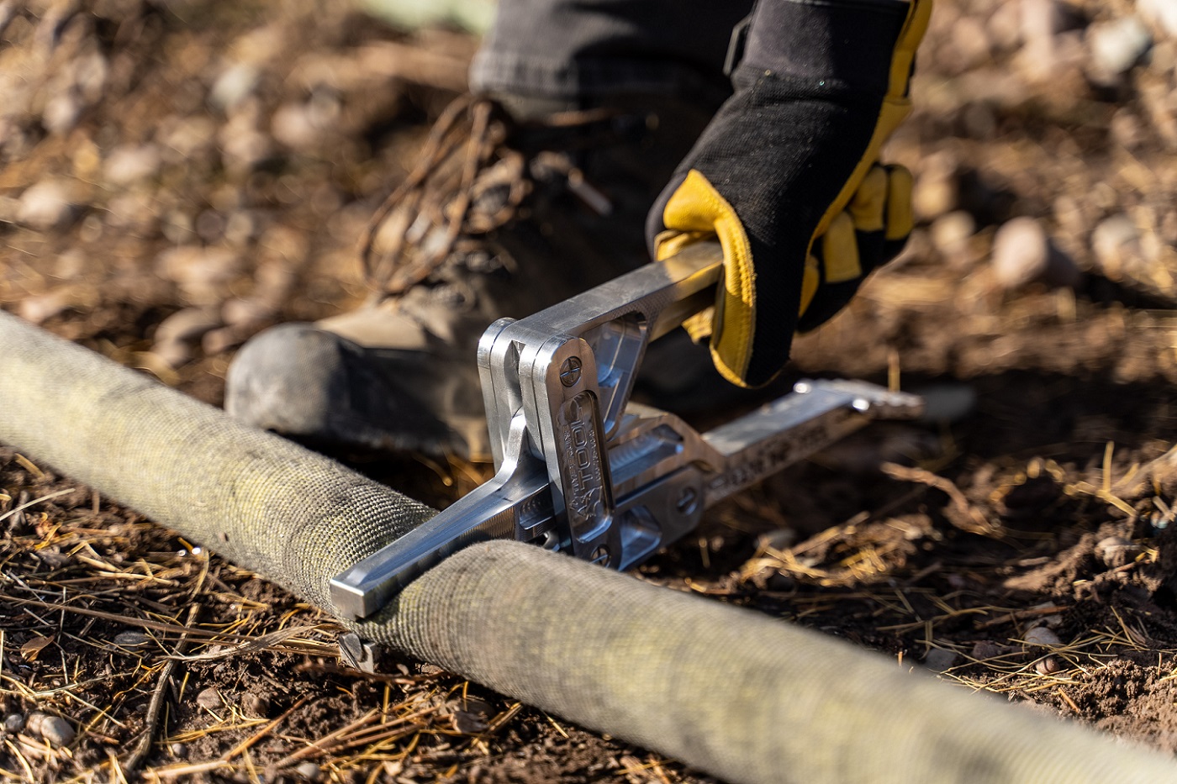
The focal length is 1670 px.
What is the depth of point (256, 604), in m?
0.76
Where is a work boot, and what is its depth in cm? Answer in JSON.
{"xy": [465, 270], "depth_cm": 92.1}
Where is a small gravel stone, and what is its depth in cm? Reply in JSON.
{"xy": [1030, 257], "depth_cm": 107.0}
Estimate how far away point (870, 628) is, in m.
0.77
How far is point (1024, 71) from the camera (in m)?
1.28
